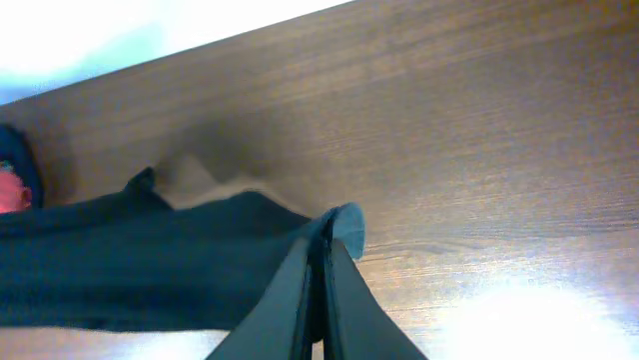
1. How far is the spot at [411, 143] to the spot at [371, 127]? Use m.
Approx. 0.066 m.
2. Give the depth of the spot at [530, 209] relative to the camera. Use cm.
Approx. 44.0 cm.
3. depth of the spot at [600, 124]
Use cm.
Approx. 43.5 cm.
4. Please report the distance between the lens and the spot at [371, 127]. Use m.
Approx. 0.508 m.
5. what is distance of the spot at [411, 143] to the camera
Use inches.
Approx. 19.3 in.
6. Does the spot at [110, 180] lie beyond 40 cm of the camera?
Yes.
